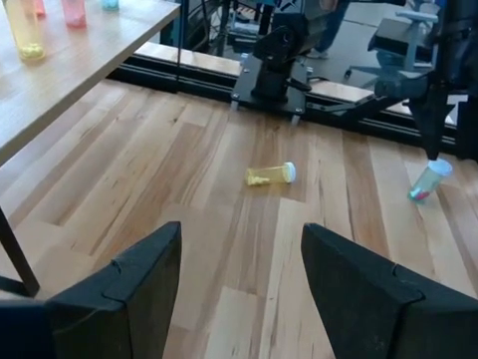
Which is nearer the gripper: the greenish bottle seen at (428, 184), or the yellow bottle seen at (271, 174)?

the yellow bottle

